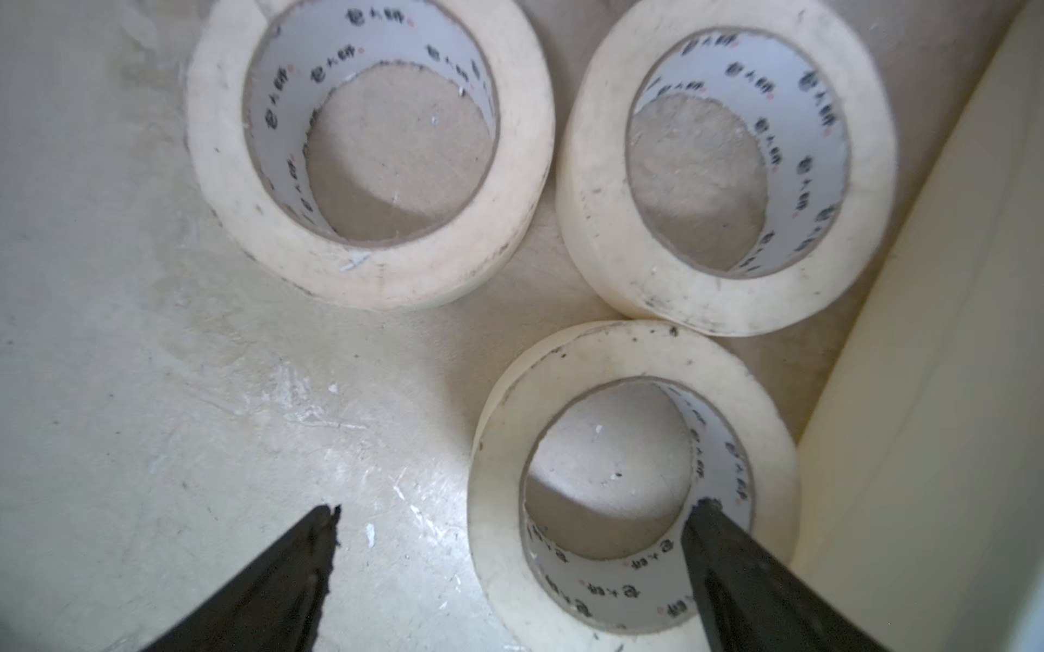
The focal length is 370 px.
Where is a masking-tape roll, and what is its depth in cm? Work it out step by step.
Location: (567, 601)
Opposite edges: (468, 486), (797, 486)
Size in the image = 797 - 468 = 329 px
Physical size: about 11.2 cm
Depth = focal length * physical size / size in the image = 370 * 11.2 / 329 = 12.6 cm
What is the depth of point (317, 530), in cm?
8.7
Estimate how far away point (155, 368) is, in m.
0.146
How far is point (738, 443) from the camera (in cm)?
12.4
